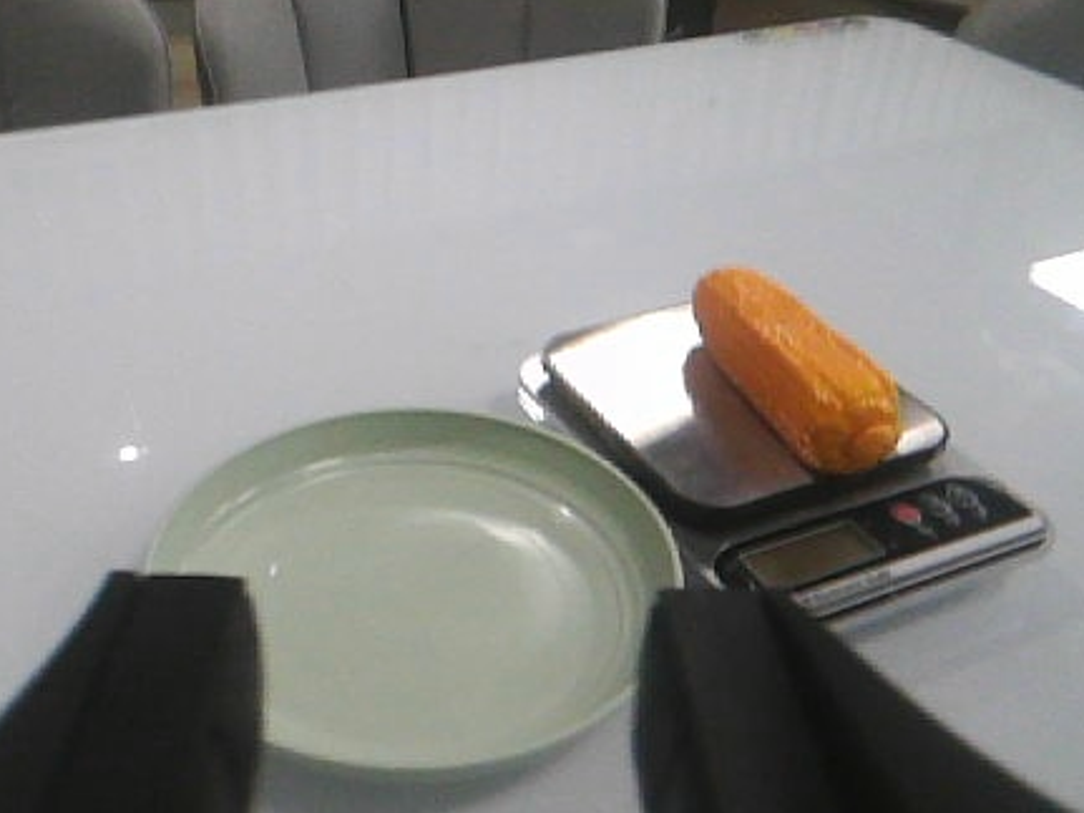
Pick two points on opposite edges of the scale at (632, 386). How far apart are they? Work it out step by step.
Physical size ≈ 21.4 cm
Edges: (520, 375), (995, 563)
Size in pixels = sqrt((995 - 520)^2 + (563 - 375)^2) = 511 px
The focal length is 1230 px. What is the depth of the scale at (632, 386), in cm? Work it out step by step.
Distance from the camera = focal length * physical size / size in pixels = 1230 * 21.4 / 511 = 51.5 cm
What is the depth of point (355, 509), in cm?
51.3
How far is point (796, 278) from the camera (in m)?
0.71
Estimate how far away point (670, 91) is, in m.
0.97
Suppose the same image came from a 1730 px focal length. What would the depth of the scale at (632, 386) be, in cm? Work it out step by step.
Distance from the camera = focal length * physical size / size in pixels = 1730 * 21.4 / 511 = 72.5 cm
